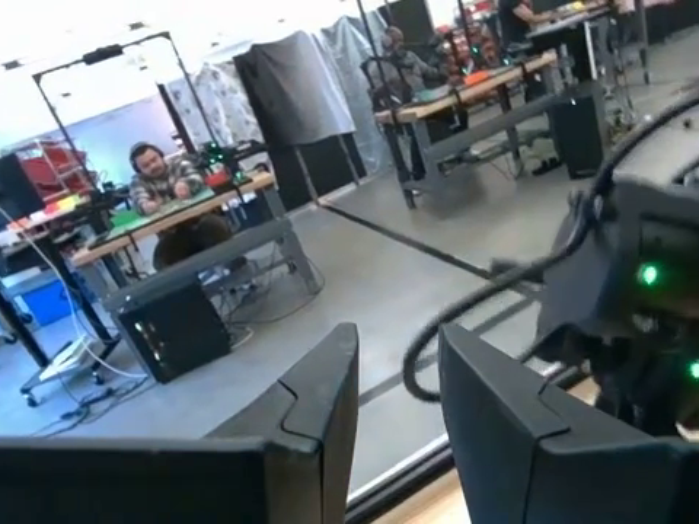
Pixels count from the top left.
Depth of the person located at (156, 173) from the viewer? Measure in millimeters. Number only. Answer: 3049
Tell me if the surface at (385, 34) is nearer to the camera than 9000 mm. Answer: yep
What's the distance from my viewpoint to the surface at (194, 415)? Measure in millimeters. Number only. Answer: 2450
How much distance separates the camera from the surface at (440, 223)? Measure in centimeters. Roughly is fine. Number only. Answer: 376
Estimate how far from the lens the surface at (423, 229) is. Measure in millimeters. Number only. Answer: 3758
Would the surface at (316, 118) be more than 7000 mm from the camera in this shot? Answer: nope
